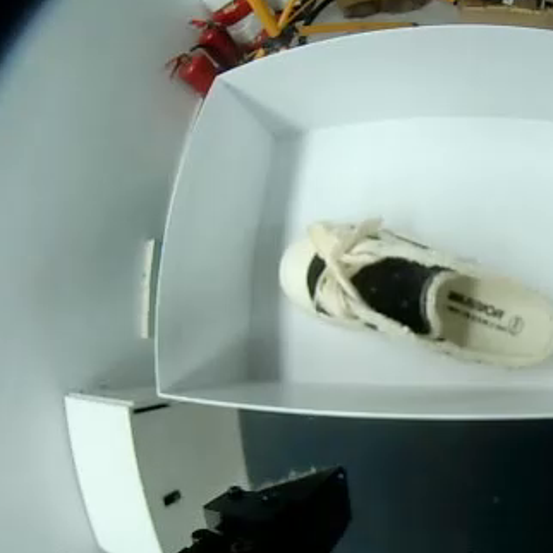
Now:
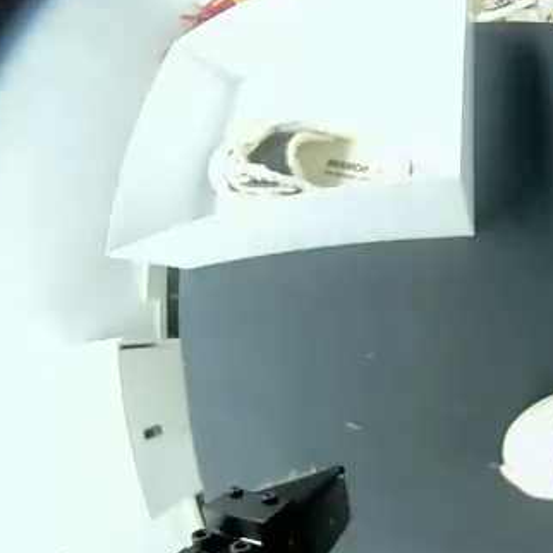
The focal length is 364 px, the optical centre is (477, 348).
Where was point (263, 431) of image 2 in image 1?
out of view
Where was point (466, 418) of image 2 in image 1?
out of view
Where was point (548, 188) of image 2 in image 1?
out of view
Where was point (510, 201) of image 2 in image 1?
out of view
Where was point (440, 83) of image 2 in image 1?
out of view
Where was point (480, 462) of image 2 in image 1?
out of view
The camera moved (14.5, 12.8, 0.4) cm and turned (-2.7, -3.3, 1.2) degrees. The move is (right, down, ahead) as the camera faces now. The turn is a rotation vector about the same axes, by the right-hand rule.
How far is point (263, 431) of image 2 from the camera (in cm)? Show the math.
Same point in image 1: out of view, so can't triangulate
Depth by eye ≈ 35.7 cm
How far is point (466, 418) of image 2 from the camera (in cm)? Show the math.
Same point in image 1: out of view, so can't triangulate
Depth by eye ≈ 34.5 cm
